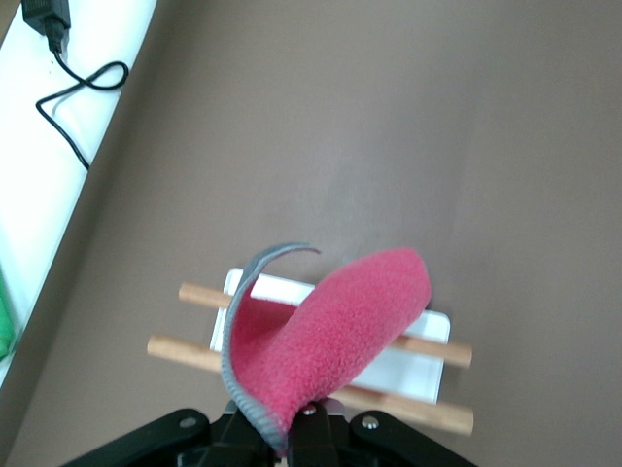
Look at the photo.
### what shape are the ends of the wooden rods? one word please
round

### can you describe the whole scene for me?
a black gripper at the bottom is holding a folded pink cloth with a grey edge, above a white piece with wooden rods on a plain grey-brown surface. in the upper left there's a bright white area with a black cable on it, and a bit of something green at the left edge.

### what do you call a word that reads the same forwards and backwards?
it's called a palindrome.

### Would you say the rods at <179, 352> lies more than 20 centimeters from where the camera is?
Yes.

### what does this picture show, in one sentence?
a robot gripper holding a pink fuzzy cloth over a small wooden-rod rack.

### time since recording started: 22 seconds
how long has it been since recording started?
22 seconds

